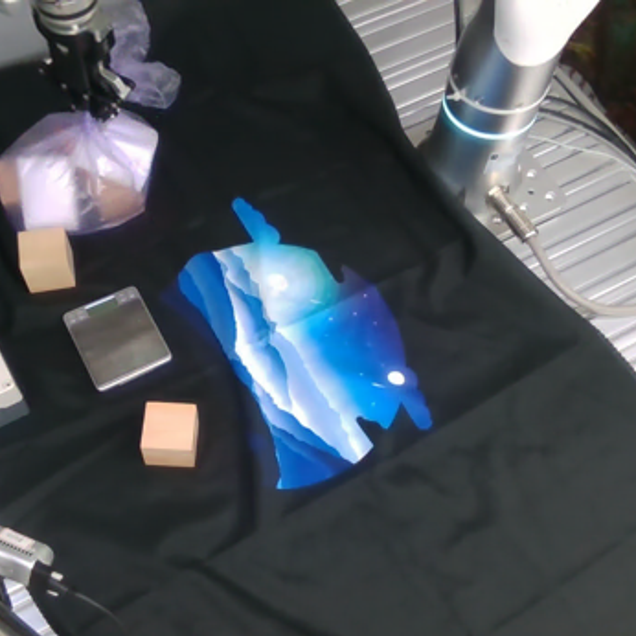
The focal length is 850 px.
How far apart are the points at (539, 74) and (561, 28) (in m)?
0.072
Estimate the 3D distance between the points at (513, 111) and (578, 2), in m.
0.164
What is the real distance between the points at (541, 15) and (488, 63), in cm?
9.4
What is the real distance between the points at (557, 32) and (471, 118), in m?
0.160
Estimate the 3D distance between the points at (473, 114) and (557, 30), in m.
0.155
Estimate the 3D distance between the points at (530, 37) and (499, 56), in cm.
4.5
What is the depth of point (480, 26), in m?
0.971
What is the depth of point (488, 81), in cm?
100.9
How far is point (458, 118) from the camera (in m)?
1.085
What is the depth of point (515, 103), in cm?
103.1
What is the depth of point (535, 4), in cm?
89.1
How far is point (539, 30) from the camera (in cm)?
92.6
